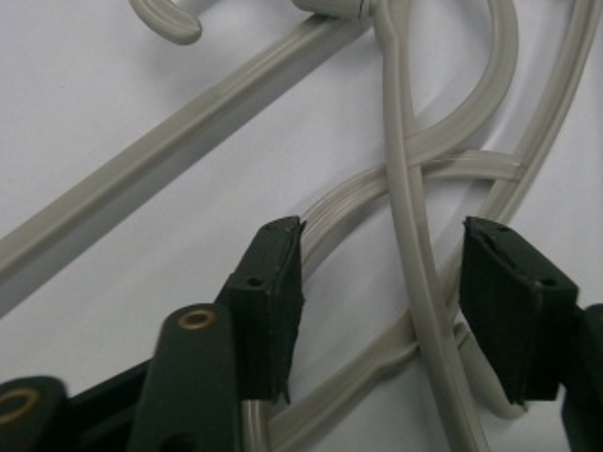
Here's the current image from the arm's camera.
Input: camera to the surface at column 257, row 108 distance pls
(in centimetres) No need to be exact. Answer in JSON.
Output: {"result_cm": 15}
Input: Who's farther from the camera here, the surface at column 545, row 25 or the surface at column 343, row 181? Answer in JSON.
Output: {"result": "surface at column 545, row 25"}
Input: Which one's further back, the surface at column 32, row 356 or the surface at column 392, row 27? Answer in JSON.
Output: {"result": "surface at column 392, row 27"}
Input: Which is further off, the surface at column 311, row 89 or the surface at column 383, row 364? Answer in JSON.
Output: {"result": "surface at column 311, row 89"}
